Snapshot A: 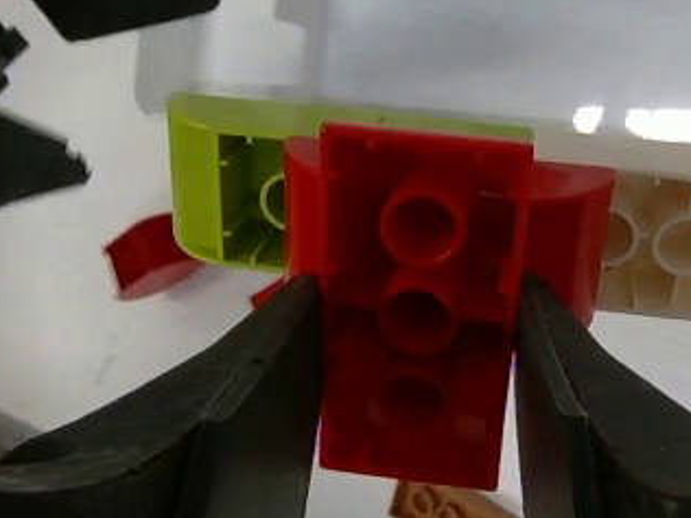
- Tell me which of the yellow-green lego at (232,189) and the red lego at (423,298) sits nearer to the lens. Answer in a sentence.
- The red lego is the nearer one.
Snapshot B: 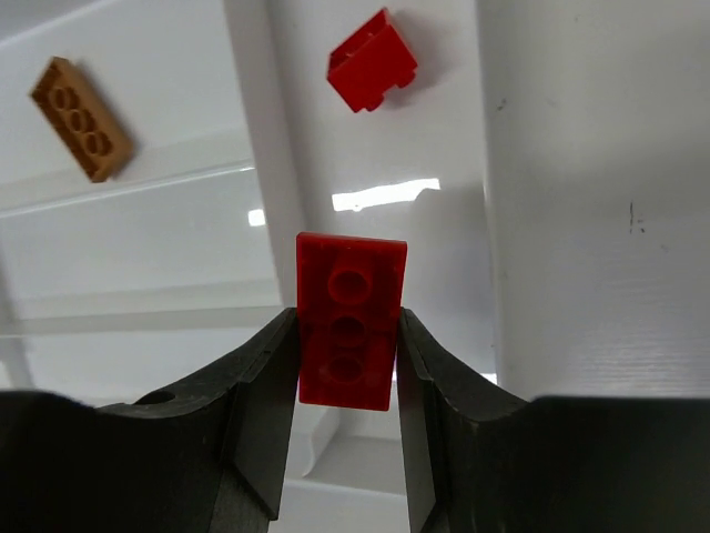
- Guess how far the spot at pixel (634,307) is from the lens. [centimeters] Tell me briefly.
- 18.7 centimetres.
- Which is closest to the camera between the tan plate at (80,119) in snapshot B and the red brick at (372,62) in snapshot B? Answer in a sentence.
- The red brick is closest.
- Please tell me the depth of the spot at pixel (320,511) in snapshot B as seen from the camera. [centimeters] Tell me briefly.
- Close to 27.3 centimetres.
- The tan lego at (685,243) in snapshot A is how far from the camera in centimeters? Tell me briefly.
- Approximately 17.2 centimetres.
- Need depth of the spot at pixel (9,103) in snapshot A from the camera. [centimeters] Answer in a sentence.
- The depth is 67.5 centimetres.
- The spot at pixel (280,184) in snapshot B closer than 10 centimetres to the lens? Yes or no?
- no
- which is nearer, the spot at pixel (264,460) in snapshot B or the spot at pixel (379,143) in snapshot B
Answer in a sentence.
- The spot at pixel (264,460) in snapshot B is closest.
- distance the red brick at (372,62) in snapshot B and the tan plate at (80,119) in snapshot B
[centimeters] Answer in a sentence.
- The distance is about 18.7 centimetres.
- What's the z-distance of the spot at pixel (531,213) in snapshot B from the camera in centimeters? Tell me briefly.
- 19.1 centimetres from the camera.
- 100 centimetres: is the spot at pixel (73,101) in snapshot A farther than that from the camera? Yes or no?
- no
